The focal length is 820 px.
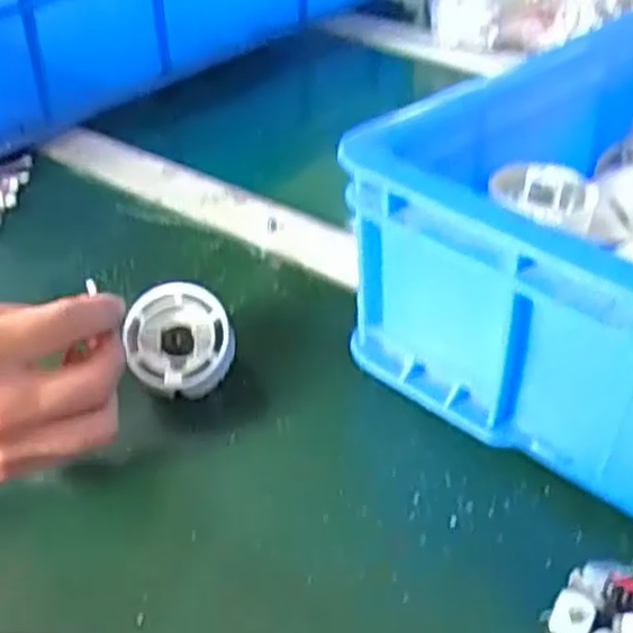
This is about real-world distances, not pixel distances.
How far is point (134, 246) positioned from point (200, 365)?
149mm

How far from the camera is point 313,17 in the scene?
0.857 m

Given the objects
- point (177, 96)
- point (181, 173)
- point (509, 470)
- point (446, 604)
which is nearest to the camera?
point (446, 604)

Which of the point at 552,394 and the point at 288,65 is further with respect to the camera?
the point at 288,65

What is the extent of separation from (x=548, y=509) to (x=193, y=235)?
0.290m

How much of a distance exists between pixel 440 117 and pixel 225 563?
235mm

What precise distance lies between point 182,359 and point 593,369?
210 millimetres

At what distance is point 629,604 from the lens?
308mm

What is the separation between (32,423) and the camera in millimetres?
350

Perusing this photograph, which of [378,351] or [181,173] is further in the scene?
[181,173]

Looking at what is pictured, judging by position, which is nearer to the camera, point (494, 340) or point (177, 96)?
point (494, 340)

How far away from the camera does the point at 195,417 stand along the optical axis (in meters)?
0.437

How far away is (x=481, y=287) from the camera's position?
1.106 feet

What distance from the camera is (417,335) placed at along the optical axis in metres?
0.396

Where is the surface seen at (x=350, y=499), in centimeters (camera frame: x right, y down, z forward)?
(1.6, 8.6, 38.4)

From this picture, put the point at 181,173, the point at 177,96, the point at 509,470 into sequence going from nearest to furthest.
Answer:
the point at 509,470 → the point at 181,173 → the point at 177,96

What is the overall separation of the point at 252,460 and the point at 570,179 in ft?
0.720

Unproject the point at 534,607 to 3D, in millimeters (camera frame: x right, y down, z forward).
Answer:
(91, 122, 337)

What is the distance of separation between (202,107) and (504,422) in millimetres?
440

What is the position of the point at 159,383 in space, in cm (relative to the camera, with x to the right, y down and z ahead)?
(-8.1, 3.5, 42.7)

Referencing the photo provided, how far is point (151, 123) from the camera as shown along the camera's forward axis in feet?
2.297

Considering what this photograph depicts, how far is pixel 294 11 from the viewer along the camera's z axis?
2.755ft

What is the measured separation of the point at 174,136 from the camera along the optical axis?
2.323 ft
